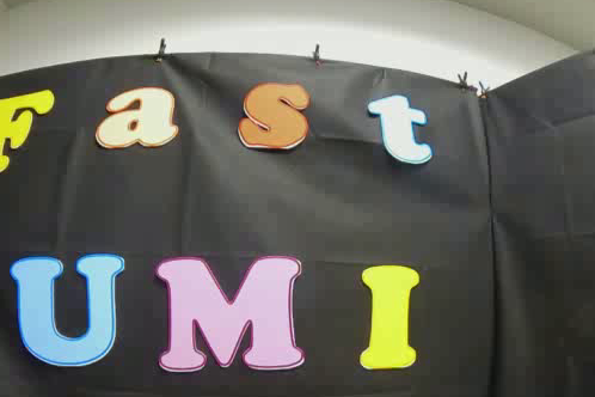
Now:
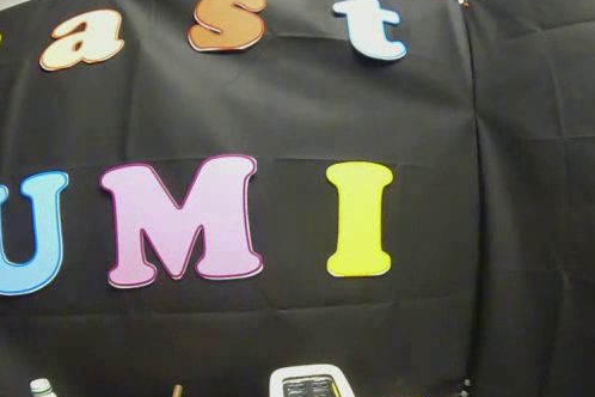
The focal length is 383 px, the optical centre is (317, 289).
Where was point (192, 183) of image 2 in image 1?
[243, 281]
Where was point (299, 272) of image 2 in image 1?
[335, 365]
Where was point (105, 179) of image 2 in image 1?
[161, 269]
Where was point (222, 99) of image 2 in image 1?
[270, 199]
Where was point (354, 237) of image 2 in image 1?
[384, 334]
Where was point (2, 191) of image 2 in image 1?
[57, 266]
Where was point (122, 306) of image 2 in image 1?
[171, 386]
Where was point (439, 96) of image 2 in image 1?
[459, 197]
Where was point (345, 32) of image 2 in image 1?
[379, 134]
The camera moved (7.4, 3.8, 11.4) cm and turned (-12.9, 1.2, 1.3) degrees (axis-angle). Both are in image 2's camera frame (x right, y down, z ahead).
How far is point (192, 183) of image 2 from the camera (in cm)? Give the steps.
Match in image 1: (243, 281)
Lens distortion: too large to triangulate
Depth ≈ 82.3 cm
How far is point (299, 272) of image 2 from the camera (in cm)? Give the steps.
Match in image 1: (335, 365)
Lens distortion: too large to triangulate
Depth ≈ 90.8 cm
